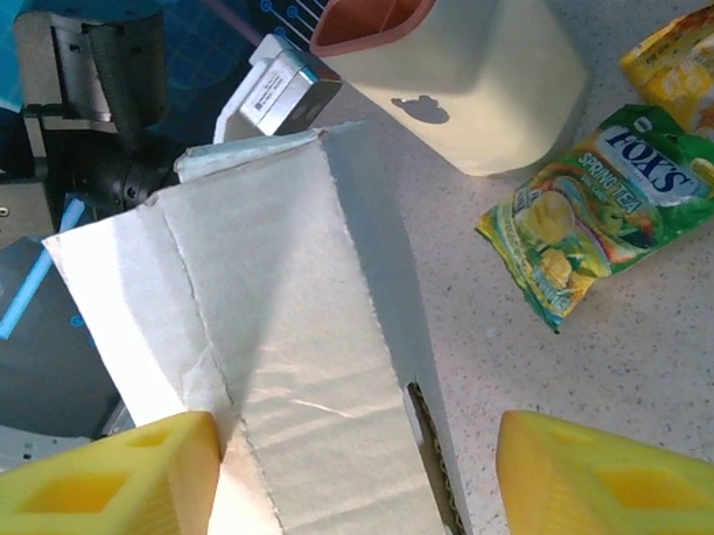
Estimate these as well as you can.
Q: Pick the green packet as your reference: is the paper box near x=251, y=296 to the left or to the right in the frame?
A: left
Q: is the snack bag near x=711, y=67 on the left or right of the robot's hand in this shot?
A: right
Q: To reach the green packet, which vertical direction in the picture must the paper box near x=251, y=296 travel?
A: up
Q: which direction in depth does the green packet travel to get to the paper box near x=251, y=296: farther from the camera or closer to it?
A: closer
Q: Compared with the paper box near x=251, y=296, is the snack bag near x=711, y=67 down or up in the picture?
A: up
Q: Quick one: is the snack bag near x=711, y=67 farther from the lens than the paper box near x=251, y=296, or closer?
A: farther
